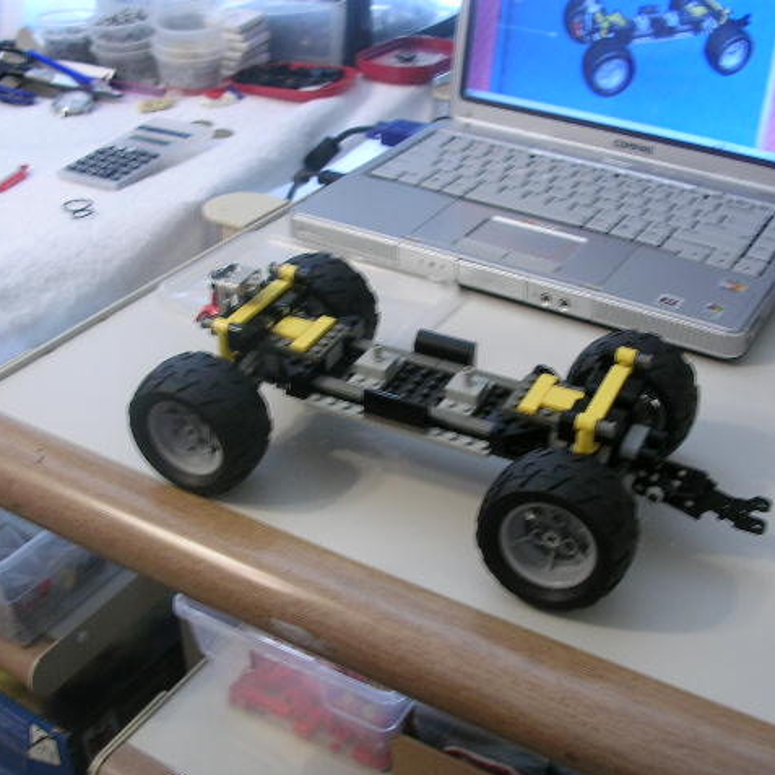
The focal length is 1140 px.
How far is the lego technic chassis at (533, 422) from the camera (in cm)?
57.7
